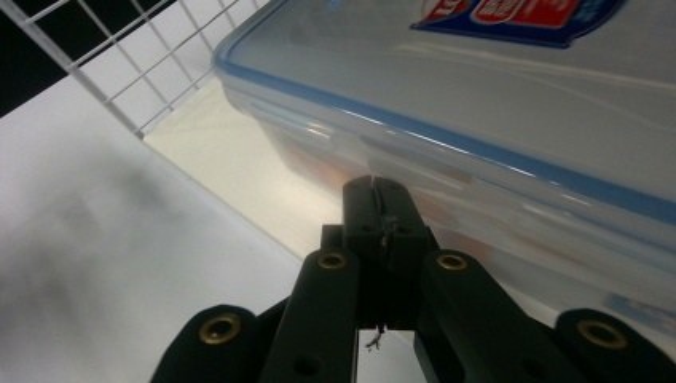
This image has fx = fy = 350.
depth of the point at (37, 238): 8.7 in.
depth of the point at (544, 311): 4.0 in.
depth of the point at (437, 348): 2.9 in.
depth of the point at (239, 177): 7.3 in.
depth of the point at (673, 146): 2.6 in.
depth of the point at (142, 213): 8.3 in.
